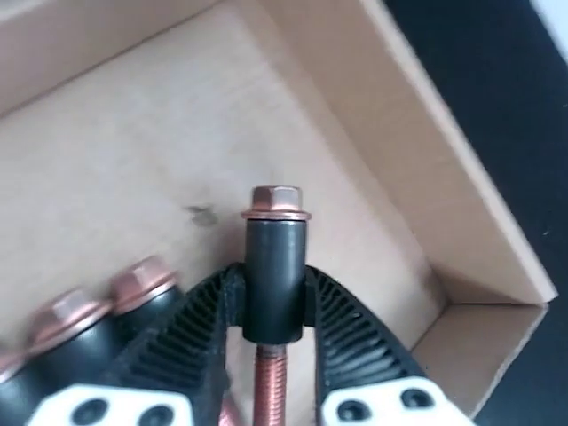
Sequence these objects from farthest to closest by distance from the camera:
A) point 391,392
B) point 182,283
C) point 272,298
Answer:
point 182,283, point 272,298, point 391,392

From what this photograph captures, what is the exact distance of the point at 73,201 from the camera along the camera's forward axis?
5.40 inches

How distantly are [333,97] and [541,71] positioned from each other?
16.2 centimetres

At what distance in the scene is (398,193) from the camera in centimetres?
18.3

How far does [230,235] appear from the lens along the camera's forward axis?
0.513 ft

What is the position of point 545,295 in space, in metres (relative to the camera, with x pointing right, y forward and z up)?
(0.106, 0.161, -0.035)

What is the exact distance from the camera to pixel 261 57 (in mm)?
173

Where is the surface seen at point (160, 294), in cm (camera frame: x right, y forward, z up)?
(-3.8, 12.9, -2.8)

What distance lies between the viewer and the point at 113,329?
127mm

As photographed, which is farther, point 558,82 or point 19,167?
point 558,82

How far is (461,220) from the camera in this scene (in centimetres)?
16.8

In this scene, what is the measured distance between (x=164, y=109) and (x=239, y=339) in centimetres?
9.1

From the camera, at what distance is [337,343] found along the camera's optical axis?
0.305ft

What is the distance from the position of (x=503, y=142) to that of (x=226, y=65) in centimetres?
16.1

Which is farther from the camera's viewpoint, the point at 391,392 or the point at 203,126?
the point at 203,126

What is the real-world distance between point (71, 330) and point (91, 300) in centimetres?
1.6

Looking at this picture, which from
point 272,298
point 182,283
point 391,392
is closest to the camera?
point 391,392

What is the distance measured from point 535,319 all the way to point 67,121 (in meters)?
0.19

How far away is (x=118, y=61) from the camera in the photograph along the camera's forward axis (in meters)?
0.15

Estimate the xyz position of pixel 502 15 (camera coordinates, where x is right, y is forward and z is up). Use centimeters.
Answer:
(13.5, 24.4, 11.6)

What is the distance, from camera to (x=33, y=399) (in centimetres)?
11.2

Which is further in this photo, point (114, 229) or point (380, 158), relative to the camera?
point (380, 158)
